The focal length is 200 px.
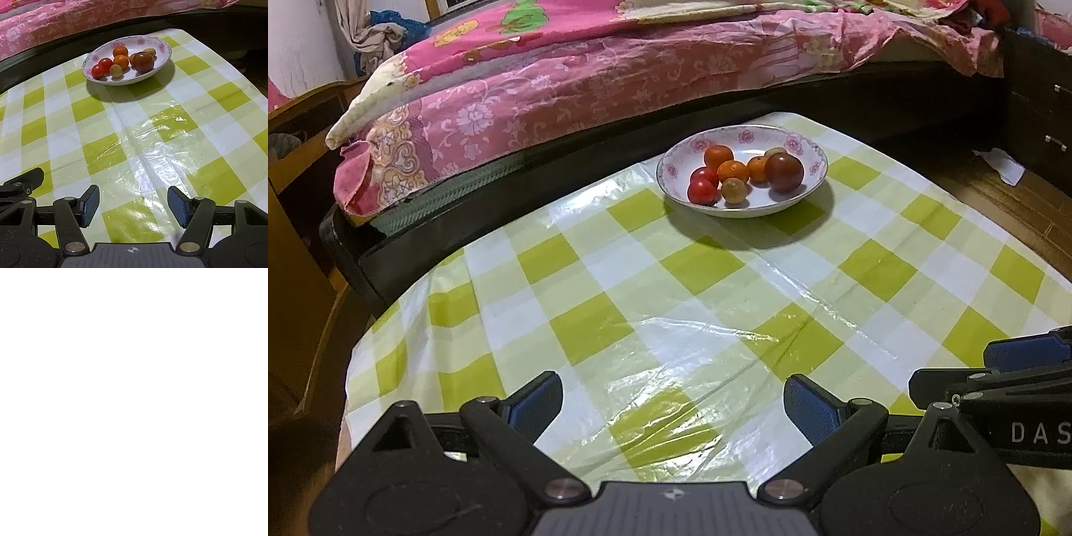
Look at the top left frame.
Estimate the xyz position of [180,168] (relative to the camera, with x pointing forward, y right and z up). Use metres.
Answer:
(0.233, 0.058, -0.042)

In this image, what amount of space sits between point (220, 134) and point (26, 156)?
0.304m

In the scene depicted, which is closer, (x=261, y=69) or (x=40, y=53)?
(x=40, y=53)

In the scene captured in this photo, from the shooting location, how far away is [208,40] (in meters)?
0.527

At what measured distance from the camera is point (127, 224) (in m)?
0.201

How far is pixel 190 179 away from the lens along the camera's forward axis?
221 mm

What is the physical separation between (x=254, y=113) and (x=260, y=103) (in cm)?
2.8

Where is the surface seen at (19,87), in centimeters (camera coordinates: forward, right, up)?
(43.7, -29.9, 12.4)

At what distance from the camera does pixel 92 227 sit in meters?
0.203

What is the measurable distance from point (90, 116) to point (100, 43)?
24.2cm

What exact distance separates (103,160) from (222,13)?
0.553 meters

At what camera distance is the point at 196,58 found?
1.227 ft

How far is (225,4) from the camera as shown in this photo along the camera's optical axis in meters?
0.436

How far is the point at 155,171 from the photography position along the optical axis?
0.238m

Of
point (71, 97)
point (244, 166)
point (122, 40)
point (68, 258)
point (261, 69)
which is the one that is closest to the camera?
point (68, 258)

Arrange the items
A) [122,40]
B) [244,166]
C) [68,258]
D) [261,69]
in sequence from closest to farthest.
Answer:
[68,258] → [244,166] → [122,40] → [261,69]

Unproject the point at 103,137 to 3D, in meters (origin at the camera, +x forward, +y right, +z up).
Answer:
(0.290, -0.046, -0.005)

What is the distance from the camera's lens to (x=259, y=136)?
234mm

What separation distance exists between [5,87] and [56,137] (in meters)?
0.307

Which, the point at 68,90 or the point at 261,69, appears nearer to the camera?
the point at 68,90

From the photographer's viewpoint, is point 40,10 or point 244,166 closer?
point 244,166

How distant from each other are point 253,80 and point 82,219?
898 mm

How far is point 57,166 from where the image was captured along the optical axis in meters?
0.270
